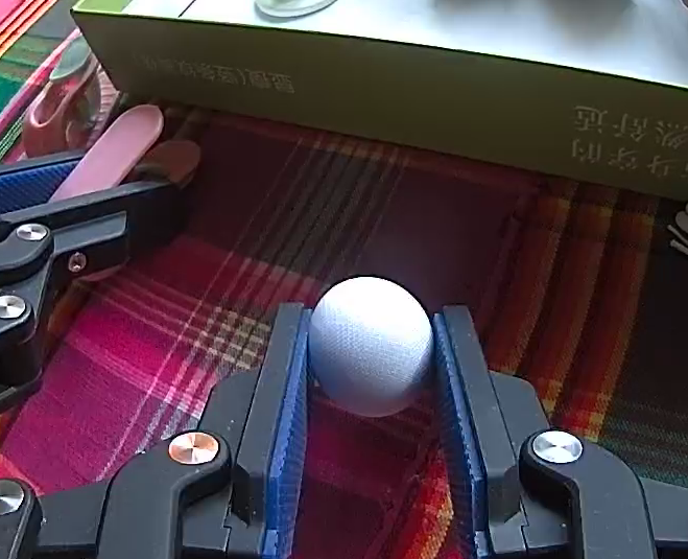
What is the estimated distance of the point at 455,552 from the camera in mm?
114

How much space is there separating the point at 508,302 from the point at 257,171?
0.079 m

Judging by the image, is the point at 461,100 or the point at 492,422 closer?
the point at 492,422

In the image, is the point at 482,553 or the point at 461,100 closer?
the point at 482,553

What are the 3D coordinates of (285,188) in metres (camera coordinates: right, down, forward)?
(-0.016, -0.024, 0.170)

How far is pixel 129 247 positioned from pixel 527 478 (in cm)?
11.0

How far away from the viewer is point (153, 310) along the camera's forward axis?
0.524ft

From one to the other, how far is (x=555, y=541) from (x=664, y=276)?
7.9 cm

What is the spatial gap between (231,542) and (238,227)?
0.343ft

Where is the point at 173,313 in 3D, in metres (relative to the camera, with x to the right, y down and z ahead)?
(-0.042, 0.009, 0.158)

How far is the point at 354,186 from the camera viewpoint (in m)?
0.165

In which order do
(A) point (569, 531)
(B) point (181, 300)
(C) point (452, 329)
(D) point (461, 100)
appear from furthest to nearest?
(B) point (181, 300) → (D) point (461, 100) → (C) point (452, 329) → (A) point (569, 531)

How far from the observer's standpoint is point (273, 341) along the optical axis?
0.110 m

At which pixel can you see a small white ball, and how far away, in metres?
(372, 352), 0.113 metres

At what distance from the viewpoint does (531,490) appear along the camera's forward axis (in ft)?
0.265

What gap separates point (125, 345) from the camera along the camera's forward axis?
15.6 centimetres

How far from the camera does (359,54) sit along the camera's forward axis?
139mm

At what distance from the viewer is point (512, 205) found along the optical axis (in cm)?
14.9

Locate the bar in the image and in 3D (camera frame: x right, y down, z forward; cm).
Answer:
(121, 140), at (-6.0, -3.5, 16.1)
